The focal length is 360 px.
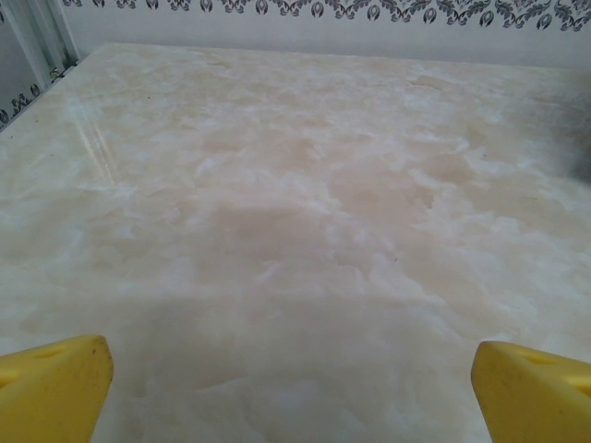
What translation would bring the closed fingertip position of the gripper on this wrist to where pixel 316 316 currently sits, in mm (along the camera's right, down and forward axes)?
(13, 11, 88)

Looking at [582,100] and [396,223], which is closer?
[396,223]

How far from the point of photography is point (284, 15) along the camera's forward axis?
1.287ft

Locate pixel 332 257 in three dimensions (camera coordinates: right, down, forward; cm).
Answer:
(2.5, 1.9, 20.8)

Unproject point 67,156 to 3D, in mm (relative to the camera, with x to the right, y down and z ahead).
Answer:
(-165, -51, 268)

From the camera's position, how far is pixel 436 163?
0.893ft

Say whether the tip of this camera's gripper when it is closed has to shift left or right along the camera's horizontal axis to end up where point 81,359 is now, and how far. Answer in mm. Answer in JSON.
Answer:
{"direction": "left", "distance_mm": 48}

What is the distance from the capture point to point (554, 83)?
14.64 inches

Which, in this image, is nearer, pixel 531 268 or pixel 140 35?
pixel 531 268

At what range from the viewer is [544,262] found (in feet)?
0.684

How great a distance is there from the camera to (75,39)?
16.66 inches

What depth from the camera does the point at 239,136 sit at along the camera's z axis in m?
0.291

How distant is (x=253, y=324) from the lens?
0.584 ft

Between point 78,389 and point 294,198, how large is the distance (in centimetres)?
17.7

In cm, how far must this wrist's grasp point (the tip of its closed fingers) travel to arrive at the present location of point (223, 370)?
8.1

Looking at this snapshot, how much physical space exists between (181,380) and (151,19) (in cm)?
40.0

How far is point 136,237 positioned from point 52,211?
0.206 feet

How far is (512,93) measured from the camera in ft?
1.158

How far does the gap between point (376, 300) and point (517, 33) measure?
1.231 ft

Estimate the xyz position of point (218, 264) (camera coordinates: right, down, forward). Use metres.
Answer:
(-0.040, 0.022, 0.203)

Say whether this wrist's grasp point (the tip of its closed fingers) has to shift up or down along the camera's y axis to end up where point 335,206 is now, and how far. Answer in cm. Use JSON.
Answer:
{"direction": "up", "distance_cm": 4.6}

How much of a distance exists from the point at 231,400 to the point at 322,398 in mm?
39

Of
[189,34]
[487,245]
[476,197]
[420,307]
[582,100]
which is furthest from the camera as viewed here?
[189,34]

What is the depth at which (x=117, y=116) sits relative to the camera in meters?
0.307

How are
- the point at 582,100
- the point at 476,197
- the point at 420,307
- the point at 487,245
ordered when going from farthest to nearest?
the point at 582,100 > the point at 476,197 > the point at 487,245 > the point at 420,307

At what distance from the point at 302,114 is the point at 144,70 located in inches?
7.07

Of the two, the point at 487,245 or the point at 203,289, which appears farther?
the point at 487,245
